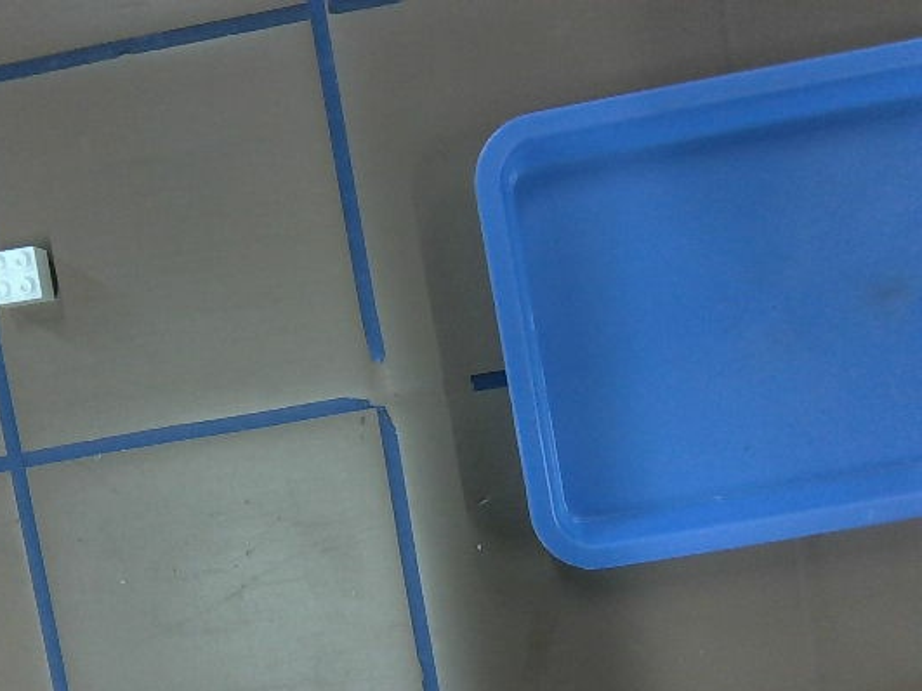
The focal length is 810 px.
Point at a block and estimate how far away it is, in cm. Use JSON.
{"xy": [21, 278], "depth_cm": 49.8}
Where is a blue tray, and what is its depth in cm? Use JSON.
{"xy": [704, 243], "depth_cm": 48.8}
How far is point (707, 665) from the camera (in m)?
0.509
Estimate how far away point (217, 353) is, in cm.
51.3
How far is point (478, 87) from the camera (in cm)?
49.1
